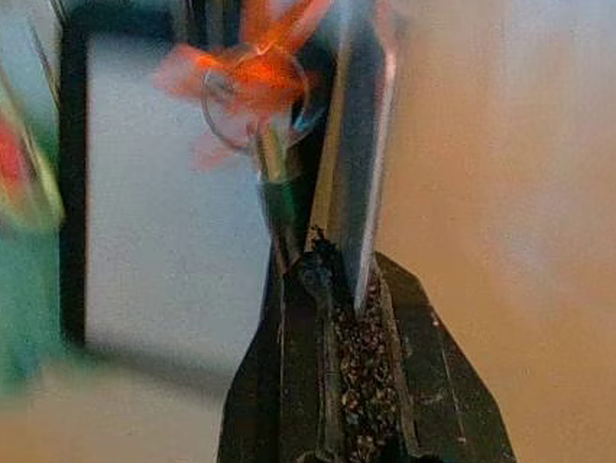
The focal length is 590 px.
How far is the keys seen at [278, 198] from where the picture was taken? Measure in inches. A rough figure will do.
roughly 4 inches
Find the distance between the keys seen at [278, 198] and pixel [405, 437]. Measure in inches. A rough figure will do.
roughly 2 inches
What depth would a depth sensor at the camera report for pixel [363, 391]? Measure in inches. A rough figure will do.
roughly 3 inches
